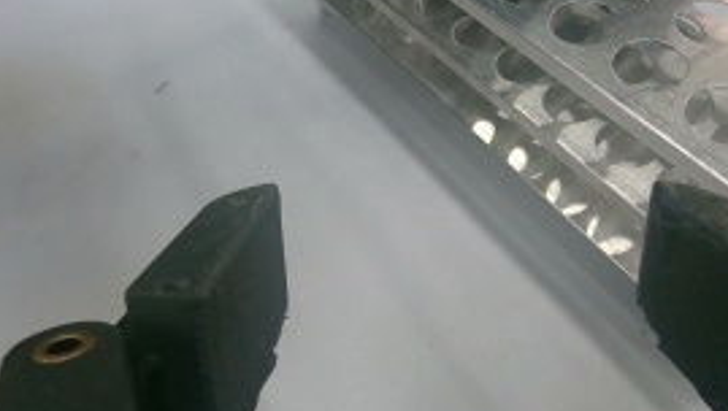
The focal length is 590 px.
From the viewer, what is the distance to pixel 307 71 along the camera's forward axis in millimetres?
276

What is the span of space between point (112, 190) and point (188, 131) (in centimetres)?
4.0

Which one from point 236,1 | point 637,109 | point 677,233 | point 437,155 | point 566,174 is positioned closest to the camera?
point 677,233

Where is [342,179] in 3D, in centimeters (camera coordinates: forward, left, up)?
(23.6, 0.8, 1.0)

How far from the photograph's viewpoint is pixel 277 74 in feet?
0.914

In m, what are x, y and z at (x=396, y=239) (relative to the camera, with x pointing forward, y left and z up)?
(0.215, -0.012, -0.012)

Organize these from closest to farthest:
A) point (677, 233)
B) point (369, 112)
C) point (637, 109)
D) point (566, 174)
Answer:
point (677, 233) < point (637, 109) < point (566, 174) < point (369, 112)

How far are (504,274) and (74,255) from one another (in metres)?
0.163

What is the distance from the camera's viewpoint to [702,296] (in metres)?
0.083

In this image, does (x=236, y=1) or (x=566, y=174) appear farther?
(x=236, y=1)

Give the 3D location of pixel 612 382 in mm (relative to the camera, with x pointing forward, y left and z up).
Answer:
(170, -76, -54)

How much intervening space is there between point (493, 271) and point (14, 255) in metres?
0.184

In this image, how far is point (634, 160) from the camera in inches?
6.33

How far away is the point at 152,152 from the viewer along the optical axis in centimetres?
26.2

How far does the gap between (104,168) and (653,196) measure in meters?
0.229

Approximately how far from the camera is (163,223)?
9.36 inches

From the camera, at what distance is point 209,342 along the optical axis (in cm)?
7.3

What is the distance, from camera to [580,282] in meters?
0.192

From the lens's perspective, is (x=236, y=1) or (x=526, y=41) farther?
(x=236, y=1)

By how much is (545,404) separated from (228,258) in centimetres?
12.7

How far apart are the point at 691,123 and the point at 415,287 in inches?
4.07

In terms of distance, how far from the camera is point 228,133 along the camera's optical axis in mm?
261

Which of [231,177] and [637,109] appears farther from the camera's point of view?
[231,177]
